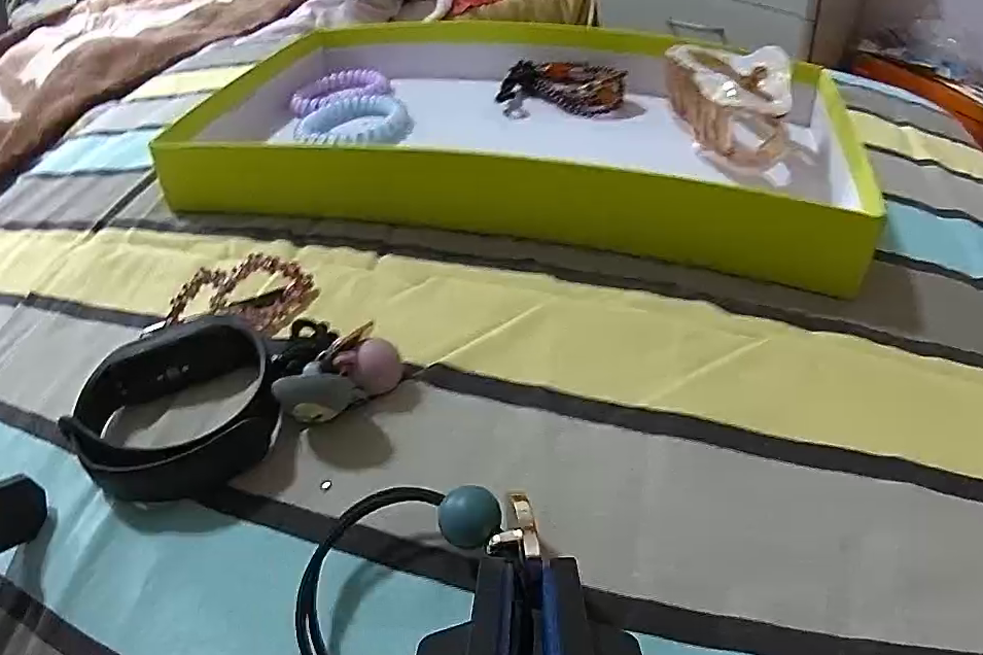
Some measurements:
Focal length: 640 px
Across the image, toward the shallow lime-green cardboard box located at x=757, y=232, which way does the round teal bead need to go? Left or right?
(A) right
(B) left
A
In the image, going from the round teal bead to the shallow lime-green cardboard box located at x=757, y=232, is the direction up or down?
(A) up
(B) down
A
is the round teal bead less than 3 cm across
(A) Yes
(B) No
A
